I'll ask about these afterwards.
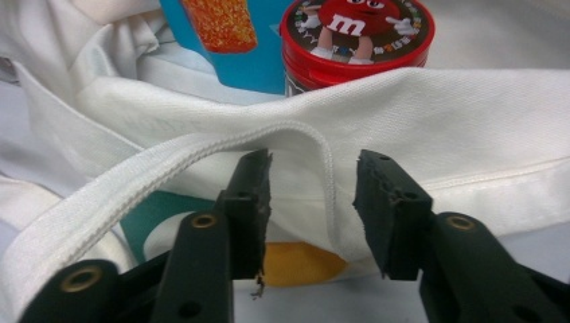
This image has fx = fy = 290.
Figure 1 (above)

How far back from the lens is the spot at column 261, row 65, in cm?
Around 19.1 cm.
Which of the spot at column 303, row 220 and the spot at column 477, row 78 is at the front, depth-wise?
The spot at column 477, row 78.
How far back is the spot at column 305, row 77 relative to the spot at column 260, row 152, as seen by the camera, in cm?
Around 3.1 cm.
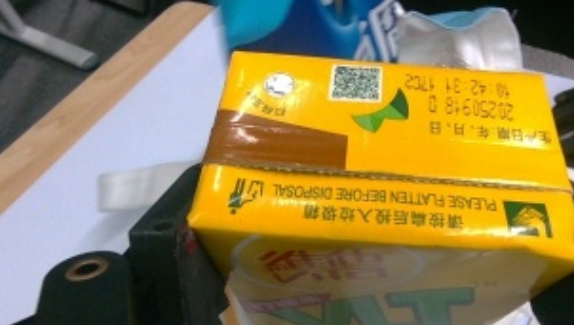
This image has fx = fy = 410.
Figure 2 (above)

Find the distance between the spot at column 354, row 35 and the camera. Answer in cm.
Around 19.0 cm.
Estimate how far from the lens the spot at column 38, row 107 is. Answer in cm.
Around 138.0 cm.
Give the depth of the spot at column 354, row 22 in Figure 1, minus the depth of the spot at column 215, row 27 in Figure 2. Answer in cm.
-36.6 cm.
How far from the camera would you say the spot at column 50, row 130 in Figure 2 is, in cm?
Around 43.9 cm.
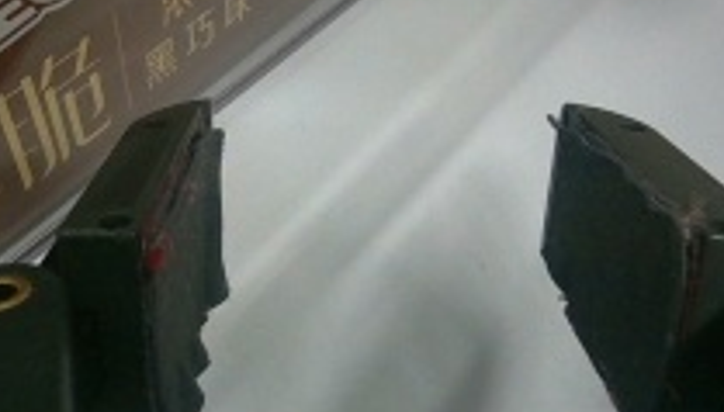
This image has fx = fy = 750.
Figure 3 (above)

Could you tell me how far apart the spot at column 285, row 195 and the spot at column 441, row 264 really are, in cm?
Around 3.0 cm.
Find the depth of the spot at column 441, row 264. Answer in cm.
Around 13.3 cm.
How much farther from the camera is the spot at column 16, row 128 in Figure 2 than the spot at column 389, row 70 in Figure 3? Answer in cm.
118.1 cm.
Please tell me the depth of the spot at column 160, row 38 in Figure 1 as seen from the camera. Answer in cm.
Around 24.2 cm.
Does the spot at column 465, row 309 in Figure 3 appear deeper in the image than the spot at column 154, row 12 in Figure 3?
Yep.
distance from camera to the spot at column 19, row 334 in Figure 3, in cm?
Around 6.2 cm.
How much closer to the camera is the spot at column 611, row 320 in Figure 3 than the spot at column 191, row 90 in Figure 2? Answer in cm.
33.9 cm.
